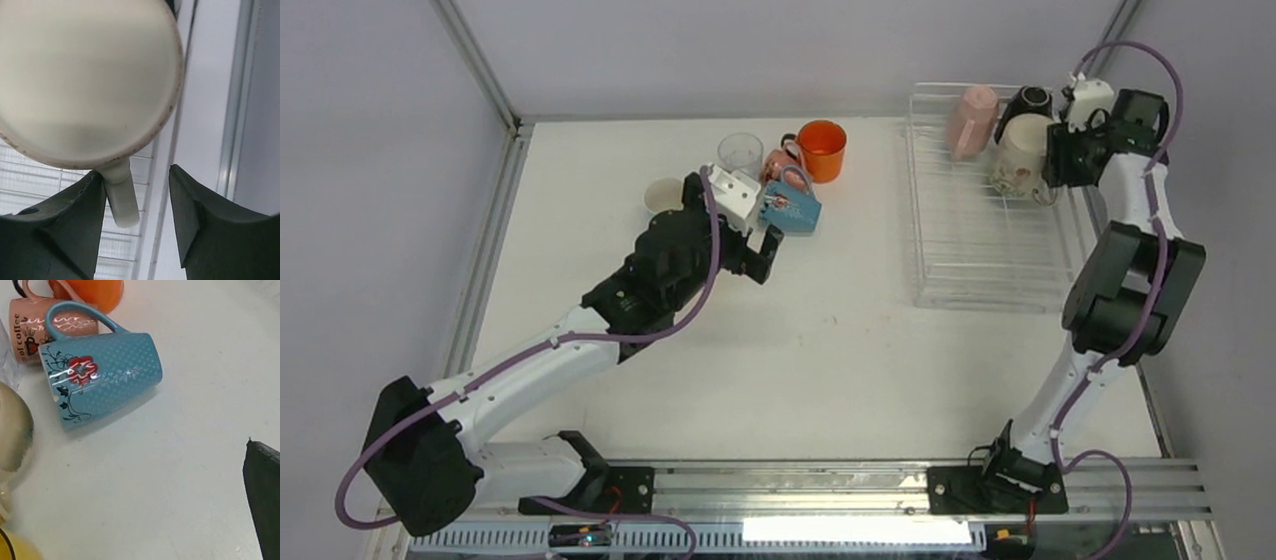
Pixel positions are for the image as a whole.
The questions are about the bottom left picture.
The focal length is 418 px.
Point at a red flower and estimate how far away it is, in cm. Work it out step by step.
Location: (81, 370)
Endpoints: (68, 370), (97, 370)
Apparent span = 97 − 68 = 29 px
True span ≈ 2.5 cm
Depth = focal length × true span ÷ apparent span = 418 × 2.5 ÷ 29 = 36.0 cm
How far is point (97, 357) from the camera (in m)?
0.366
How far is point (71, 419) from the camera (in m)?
0.371
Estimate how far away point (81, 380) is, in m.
0.359
